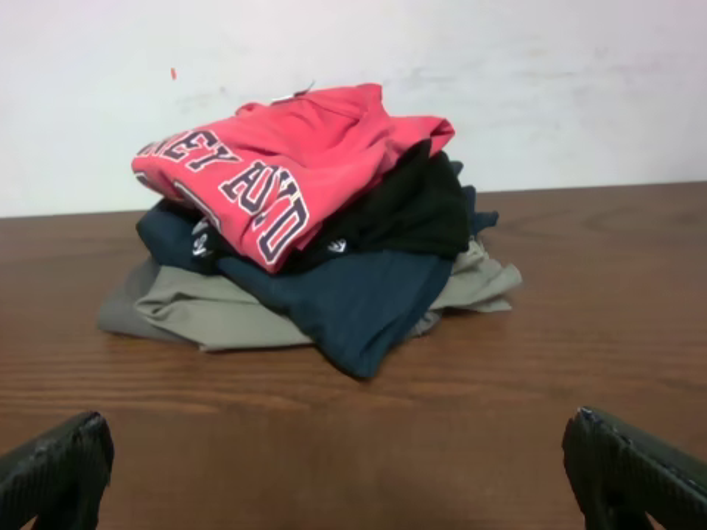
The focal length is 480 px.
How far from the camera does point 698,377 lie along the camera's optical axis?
1.083ft

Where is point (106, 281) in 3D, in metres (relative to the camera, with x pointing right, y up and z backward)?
(-0.248, -0.017, -0.471)

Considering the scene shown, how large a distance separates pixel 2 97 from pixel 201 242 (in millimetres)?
402

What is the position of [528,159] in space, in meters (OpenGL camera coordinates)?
(0.216, 0.131, -0.601)

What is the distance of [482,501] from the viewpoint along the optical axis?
259 millimetres

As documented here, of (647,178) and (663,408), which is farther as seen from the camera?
(647,178)

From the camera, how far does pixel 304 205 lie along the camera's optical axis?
31.7cm

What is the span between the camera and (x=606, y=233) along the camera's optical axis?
513 millimetres

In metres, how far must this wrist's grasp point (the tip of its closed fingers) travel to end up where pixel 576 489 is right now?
0.048

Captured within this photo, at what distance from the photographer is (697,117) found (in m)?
0.576

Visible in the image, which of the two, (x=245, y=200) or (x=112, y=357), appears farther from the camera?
(x=112, y=357)

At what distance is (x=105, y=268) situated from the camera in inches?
19.49

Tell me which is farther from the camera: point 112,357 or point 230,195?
point 112,357

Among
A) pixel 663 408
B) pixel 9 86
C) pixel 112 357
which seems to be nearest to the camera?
pixel 663 408

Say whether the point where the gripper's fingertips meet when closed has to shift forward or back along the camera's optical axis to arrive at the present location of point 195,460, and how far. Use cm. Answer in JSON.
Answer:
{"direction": "forward", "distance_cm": 19.2}

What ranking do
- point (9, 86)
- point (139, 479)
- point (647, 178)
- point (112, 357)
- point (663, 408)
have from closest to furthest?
point (139, 479)
point (663, 408)
point (112, 357)
point (9, 86)
point (647, 178)

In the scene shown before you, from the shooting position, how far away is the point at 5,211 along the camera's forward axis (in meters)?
0.623

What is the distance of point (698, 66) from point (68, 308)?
715 mm

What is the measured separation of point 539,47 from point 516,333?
342mm

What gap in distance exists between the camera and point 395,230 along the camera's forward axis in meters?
0.364

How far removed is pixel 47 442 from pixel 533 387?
1.023ft

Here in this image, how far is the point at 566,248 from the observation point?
1.605ft

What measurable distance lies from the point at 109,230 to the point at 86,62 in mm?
194

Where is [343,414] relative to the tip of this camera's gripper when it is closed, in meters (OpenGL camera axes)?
(-0.003, -0.065, -0.220)

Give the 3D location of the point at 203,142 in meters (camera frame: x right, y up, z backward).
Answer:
(-0.115, 0.094, -0.363)

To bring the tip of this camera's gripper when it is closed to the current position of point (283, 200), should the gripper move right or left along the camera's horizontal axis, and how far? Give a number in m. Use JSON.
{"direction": "left", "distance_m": 0.043}

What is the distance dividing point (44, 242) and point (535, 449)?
0.566m
